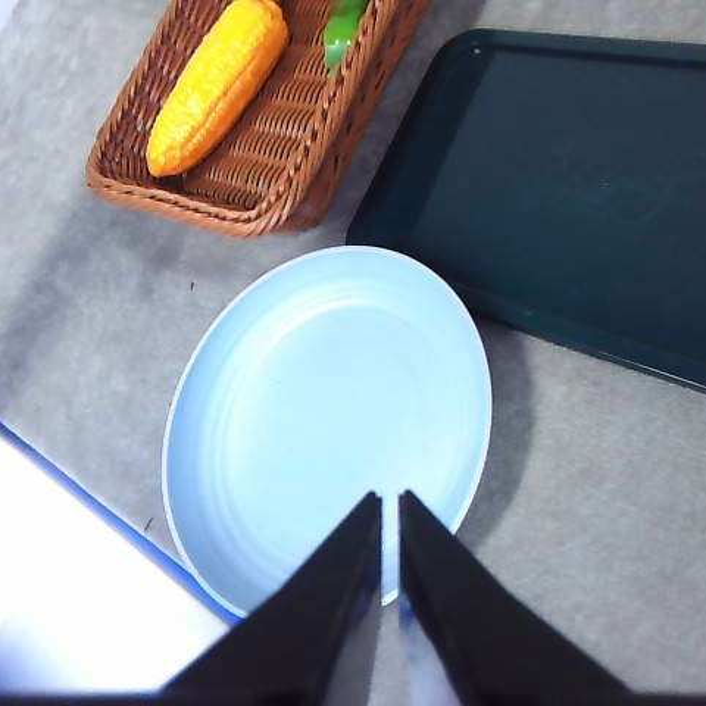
If I push the corn from its right side, will it move toward the centre or away from the centre of the photo? -> away from the centre
If someone accidentally deleted half the image and the part of the tray seen at 640,206 vanished, which half went, right or left? -> right
To measure how far the corn is from the gripper, holding the tape's zero end at the gripper, which way would the tape run as seen from the camera, right or left? -> left
